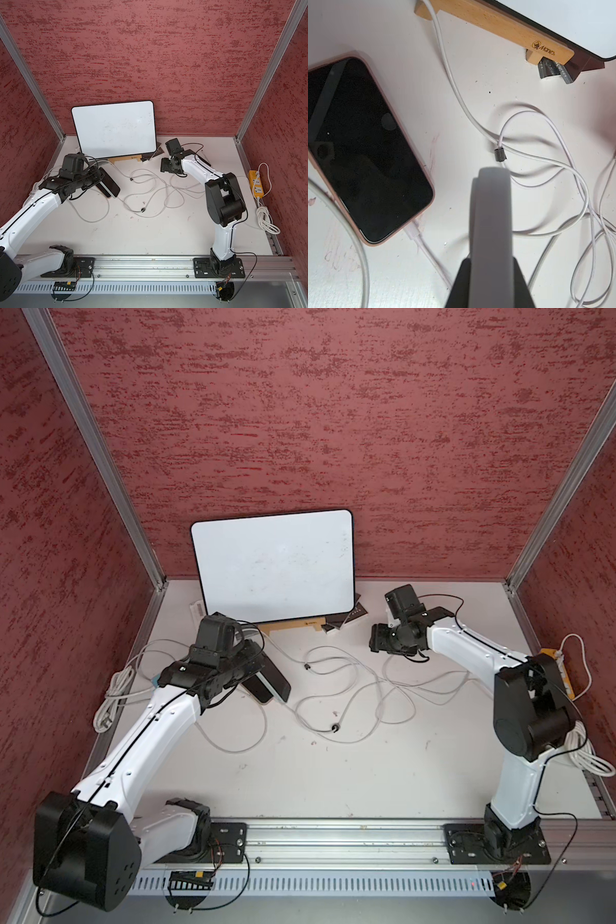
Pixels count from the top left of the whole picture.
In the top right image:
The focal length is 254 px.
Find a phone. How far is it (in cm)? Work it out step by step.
Pixel: (354, 151)
Opposite edges: (312, 68), (402, 228)
Span in the image = √((402 − 312)² + (228 − 68)²) = 184 px
Actual span ≈ 15.1 cm
Depth = focal length × actual span / span in the image = 254 × 15.1 / 184 = 20.8 cm
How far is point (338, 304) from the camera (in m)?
0.21
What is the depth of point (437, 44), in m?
0.28
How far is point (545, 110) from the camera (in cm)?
36.7
